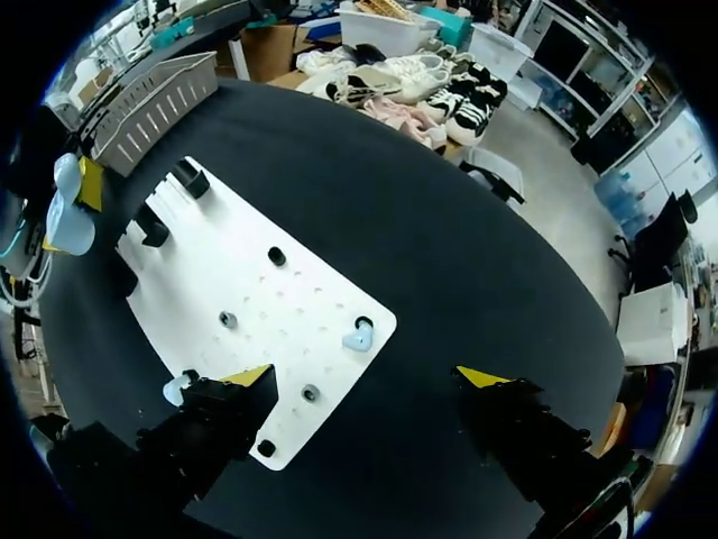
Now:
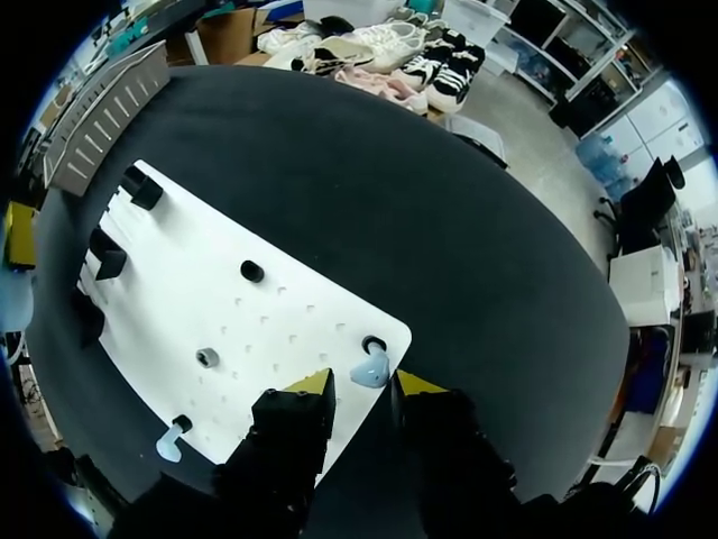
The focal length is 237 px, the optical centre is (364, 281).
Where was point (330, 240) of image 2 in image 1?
[341, 241]
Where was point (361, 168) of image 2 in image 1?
[373, 188]
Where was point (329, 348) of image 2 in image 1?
[327, 322]
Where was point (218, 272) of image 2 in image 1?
[248, 254]
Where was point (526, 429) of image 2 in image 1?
hidden
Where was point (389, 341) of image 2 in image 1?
[378, 324]
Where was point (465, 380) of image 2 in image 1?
[443, 372]
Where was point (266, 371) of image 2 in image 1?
[274, 336]
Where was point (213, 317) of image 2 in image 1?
[239, 288]
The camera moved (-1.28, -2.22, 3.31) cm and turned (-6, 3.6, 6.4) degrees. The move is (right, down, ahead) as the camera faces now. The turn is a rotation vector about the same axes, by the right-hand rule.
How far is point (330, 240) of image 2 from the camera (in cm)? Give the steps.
Match in image 1: (341, 241)
Lens distortion: small
Corrected for the turn = (341, 241) rotated by (6, -3.6, -6.4) degrees = (319, 218)
Parallax in y = 218 - 240 = -22 px
Pixels from centre = 218 - 281 = -63 px
Depth = (focal length * move down - pixels from centre * move ahead) / parallax = (237 * (-2.22) - (-63) * 3.31) / (-22) = (-526.14 - (-208.53)) / (-22) = -317.61 / (-22) = 14.4 cm
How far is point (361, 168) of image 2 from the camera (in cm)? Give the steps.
Match in image 1: (373, 188)
Lens distortion: too large to triangulate
Depth by eye: about 15.8 cm
